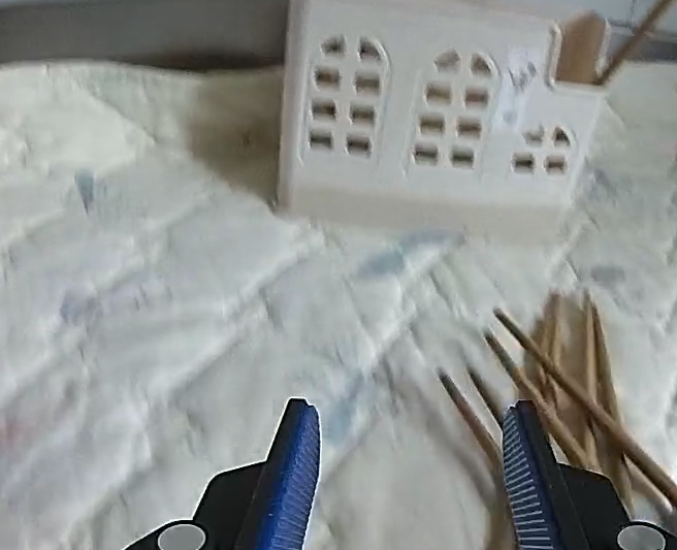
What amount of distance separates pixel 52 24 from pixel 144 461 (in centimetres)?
30.6

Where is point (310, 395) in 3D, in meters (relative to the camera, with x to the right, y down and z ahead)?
(-0.013, 0.053, 0.278)

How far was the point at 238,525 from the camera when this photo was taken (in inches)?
3.19

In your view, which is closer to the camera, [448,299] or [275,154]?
[448,299]

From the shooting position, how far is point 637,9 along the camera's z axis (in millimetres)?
479

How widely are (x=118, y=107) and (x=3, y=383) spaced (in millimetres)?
220

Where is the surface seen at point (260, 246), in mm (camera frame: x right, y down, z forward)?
(-45, -16, 362)

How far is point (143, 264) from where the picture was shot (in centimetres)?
33.7

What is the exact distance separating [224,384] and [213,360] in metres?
0.016

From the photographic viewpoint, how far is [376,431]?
0.264 m

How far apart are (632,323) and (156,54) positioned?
35.4cm

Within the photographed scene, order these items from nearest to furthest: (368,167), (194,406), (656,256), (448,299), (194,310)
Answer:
(194,406) < (194,310) < (448,299) < (368,167) < (656,256)

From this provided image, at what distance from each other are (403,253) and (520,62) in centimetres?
12.8

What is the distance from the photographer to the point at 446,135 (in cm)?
35.3

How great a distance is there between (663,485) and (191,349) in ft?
0.724

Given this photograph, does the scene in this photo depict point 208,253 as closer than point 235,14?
Yes

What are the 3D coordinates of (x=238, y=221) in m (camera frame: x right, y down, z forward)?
(-0.060, -0.032, 0.378)

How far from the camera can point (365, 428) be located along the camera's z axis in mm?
265

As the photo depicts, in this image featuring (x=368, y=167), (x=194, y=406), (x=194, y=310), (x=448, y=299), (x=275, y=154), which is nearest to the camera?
(x=194, y=406)

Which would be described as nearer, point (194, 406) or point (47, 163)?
point (194, 406)

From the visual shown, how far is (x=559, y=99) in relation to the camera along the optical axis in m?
0.342

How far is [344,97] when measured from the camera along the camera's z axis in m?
0.343

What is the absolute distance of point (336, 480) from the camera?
243mm
